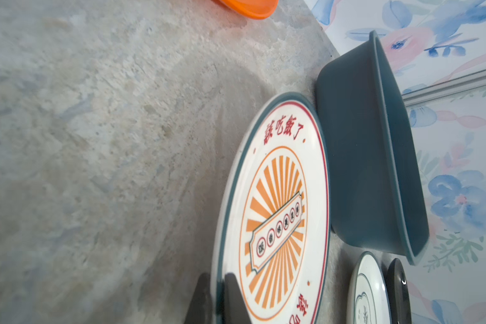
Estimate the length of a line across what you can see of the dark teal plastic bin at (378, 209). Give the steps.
Physical span ≈ 20.3 cm
Edges: (352, 49), (383, 251)
Span in pixels = √((383 − 352)² + (251 − 49)²) = 204 px
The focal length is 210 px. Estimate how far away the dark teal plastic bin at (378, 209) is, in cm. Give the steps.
Depth = focal length × physical span / span in pixels = 210 × 20.3 / 204 = 20.9 cm
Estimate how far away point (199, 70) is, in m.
0.141
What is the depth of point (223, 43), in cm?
16.3
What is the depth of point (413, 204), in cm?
43.2
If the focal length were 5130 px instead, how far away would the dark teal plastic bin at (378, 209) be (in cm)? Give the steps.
Depth = focal length × physical span / span in pixels = 5130 × 20.3 / 204 = 510.5 cm
